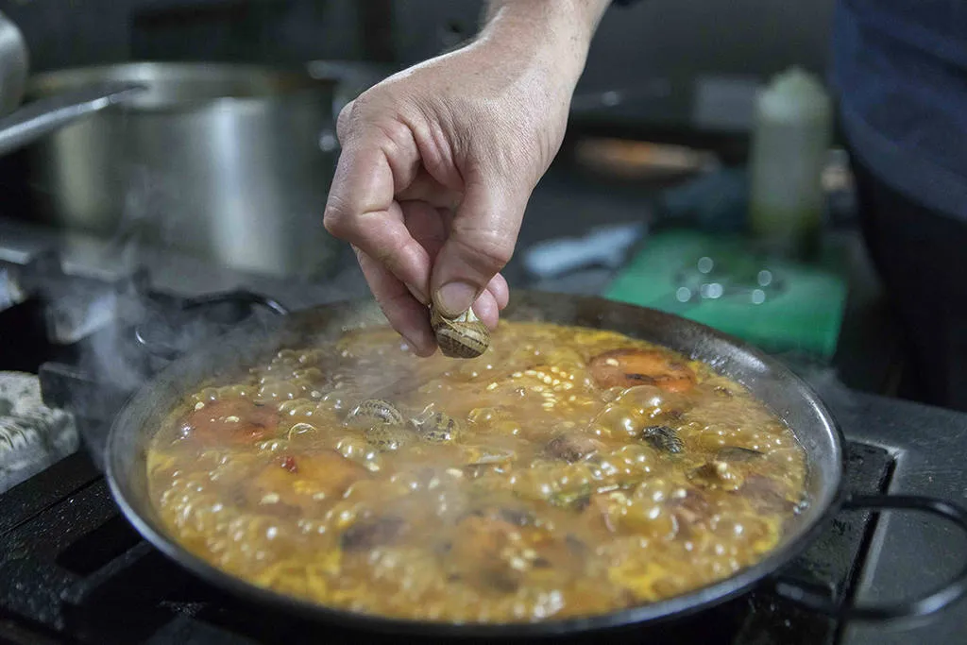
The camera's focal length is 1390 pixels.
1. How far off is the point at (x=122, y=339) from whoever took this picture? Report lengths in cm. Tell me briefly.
Roughly 86.5cm.
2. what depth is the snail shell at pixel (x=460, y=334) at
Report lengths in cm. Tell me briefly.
About 73.9cm.
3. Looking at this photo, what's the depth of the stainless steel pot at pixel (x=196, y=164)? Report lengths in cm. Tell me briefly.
It's about 105.5cm away.
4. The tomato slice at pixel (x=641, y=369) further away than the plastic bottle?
No
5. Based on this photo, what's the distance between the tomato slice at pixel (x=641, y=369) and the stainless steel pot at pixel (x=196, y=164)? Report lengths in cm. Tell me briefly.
About 41.9cm.
